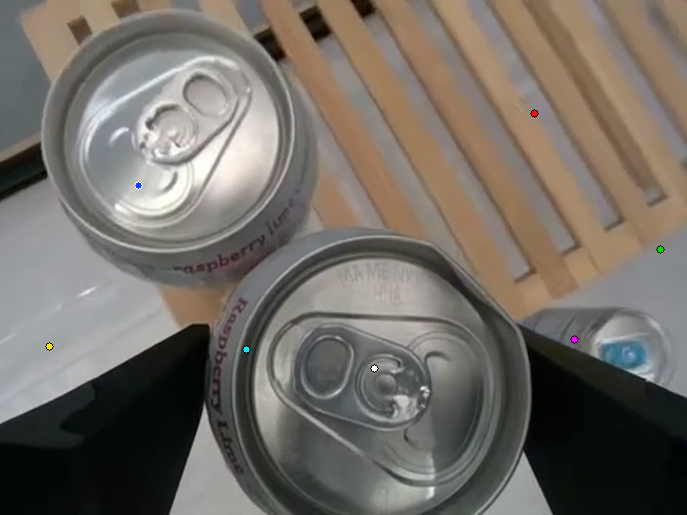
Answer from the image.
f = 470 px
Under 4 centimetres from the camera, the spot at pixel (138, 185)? No
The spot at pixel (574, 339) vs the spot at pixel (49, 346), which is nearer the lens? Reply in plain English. Of the spot at pixel (574, 339) and the spot at pixel (49, 346), the shallower in depth is the spot at pixel (574, 339).
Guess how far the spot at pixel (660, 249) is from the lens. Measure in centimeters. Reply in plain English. The depth of the spot at pixel (660, 249) is 43.3 centimetres.
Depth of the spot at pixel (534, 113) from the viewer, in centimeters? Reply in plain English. The estimated depth of the spot at pixel (534, 113) from the camera is 24.8 centimetres.
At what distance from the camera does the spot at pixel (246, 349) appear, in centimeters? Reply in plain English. The z-distance from the camera to the spot at pixel (246, 349) is 8.2 centimetres.
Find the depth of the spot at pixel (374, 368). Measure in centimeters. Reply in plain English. The distance between the camera and the spot at pixel (374, 368) comes out to 8.4 centimetres.
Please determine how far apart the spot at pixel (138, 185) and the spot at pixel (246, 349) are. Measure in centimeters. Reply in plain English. The vector from the spot at pixel (138, 185) to the spot at pixel (246, 349) has a length of 4.6 centimetres.
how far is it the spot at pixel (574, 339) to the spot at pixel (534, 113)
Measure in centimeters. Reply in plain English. As the crow flies, the spot at pixel (574, 339) to the spot at pixel (534, 113) is 13.5 centimetres.
